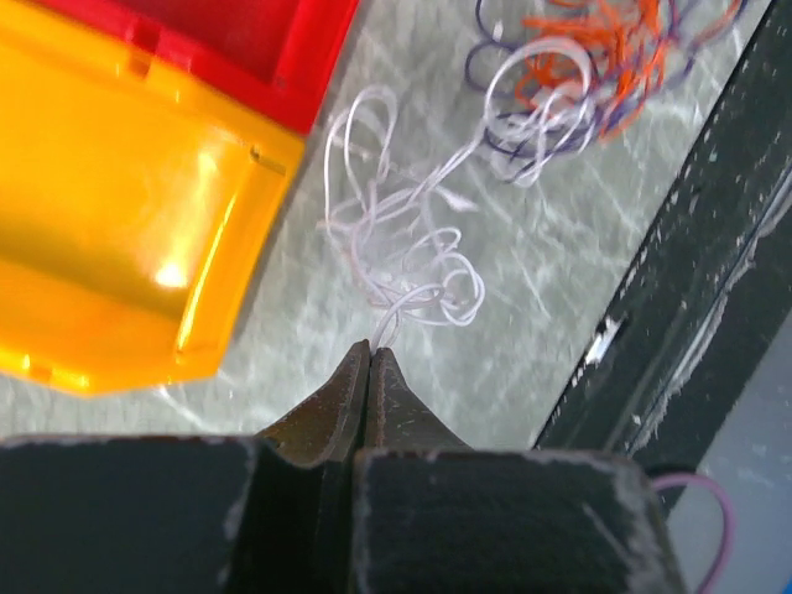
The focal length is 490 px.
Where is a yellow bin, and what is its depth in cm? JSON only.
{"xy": [144, 185], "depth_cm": 23.4}
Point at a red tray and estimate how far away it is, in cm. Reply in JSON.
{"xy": [292, 37], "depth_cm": 19.0}
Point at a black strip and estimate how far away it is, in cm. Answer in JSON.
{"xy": [705, 228], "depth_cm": 29.1}
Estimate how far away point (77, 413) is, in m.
0.26
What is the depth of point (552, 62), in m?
0.25
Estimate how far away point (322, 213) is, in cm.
25.3
